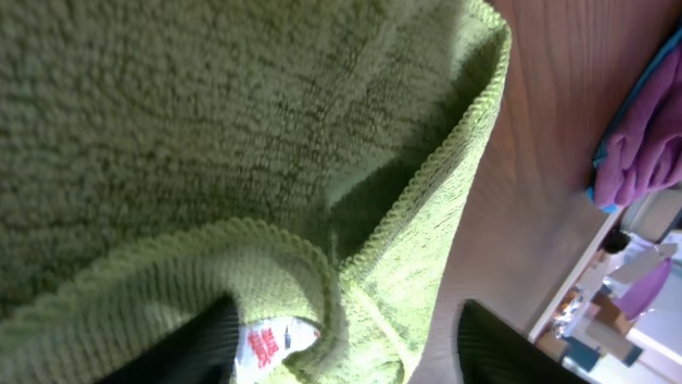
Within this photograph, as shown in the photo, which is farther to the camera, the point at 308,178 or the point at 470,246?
the point at 470,246

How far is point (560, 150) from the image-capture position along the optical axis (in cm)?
27.0

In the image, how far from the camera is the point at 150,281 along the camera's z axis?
74 millimetres

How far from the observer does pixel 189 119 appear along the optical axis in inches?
2.74

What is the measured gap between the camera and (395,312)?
6.39 inches

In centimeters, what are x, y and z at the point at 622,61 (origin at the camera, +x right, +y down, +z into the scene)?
(21.3, -9.9, 26.1)

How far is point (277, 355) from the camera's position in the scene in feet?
0.362

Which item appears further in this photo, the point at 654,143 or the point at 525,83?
the point at 654,143

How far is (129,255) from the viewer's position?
70 mm

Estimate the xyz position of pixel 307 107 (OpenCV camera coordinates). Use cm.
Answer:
(-0.8, -2.1, 8.8)

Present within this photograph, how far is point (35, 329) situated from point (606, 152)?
44.0 cm

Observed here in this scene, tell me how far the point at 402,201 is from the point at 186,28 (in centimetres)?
7.3

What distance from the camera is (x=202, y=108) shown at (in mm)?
70

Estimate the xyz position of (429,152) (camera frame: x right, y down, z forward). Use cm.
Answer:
(3.4, -1.5, 13.6)

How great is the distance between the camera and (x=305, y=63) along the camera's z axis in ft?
0.267

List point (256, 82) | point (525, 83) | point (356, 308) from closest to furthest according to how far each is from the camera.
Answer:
point (256, 82)
point (356, 308)
point (525, 83)

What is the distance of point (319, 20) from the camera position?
0.078 m

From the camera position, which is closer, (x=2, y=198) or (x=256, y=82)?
(x=2, y=198)

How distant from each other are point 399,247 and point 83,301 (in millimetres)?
95

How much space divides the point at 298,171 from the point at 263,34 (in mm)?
36

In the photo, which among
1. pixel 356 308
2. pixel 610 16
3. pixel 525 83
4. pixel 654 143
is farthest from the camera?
pixel 654 143
